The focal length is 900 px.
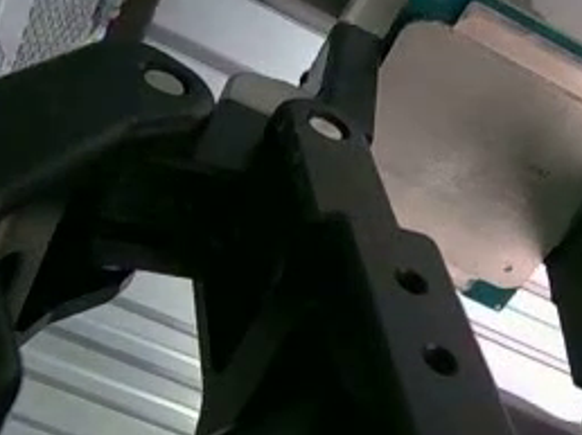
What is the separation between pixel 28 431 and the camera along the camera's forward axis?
1.873 ft

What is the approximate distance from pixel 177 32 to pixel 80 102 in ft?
1.044

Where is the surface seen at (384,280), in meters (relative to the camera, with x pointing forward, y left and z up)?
(0.083, -0.009, -0.006)

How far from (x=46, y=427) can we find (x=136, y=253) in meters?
0.495

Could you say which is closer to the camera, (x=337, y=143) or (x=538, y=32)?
(x=337, y=143)

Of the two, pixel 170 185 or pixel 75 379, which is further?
pixel 75 379

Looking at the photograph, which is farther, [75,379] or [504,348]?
[75,379]

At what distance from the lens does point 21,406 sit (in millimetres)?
560

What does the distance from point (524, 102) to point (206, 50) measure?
289mm

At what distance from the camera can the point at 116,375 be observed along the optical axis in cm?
53.8

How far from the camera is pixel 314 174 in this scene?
9.6cm

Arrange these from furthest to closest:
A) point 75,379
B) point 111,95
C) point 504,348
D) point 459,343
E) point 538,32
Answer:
point 75,379
point 504,348
point 538,32
point 111,95
point 459,343

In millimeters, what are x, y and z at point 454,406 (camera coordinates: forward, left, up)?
(72, -13, -15)

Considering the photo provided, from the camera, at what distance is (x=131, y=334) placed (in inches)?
20.36

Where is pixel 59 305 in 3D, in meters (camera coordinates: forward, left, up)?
(0.102, 0.025, -0.010)

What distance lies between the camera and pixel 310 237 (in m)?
0.091

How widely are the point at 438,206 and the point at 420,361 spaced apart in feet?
0.243

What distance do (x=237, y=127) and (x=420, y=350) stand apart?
47mm

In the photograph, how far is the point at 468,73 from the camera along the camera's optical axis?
13.3cm

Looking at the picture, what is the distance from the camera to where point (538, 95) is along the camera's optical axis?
133mm

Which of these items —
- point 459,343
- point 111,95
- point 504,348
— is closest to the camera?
point 459,343

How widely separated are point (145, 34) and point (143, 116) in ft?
1.006

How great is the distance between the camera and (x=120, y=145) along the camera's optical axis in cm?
9.6
